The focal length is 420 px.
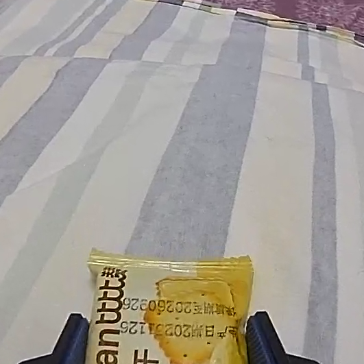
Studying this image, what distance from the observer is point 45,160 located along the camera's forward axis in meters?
0.18

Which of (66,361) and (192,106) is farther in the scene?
(192,106)

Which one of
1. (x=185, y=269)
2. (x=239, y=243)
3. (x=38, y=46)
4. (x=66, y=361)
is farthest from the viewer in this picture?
(x=38, y=46)

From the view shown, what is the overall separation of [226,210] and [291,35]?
11.27 inches

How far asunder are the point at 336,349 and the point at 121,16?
1.207 feet

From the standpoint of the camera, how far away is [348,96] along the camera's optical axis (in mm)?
236

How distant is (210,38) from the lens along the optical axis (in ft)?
1.23

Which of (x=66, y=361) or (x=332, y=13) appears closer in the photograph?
(x=66, y=361)

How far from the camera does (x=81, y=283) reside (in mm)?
138

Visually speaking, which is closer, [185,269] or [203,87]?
[185,269]

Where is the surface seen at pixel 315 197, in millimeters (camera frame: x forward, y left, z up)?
(169, -55, -6)

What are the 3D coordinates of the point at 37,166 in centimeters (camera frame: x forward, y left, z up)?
(18.1, 6.4, 0.8)

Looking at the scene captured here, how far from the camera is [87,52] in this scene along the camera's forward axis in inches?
13.04

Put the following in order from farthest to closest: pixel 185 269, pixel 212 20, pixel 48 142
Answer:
pixel 212 20 > pixel 48 142 > pixel 185 269

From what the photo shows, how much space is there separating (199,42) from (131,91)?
165 mm

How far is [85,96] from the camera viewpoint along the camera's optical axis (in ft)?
0.74

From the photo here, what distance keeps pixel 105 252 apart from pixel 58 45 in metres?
0.27

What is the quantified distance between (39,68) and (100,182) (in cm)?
11.9

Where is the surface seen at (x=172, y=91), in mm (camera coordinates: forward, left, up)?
(223, 5, 49)

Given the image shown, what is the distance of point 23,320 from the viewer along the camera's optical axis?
126mm

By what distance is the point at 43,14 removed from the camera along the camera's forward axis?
15.95 inches

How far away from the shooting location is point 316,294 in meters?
0.14

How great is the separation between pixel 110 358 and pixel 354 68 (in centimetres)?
34.3
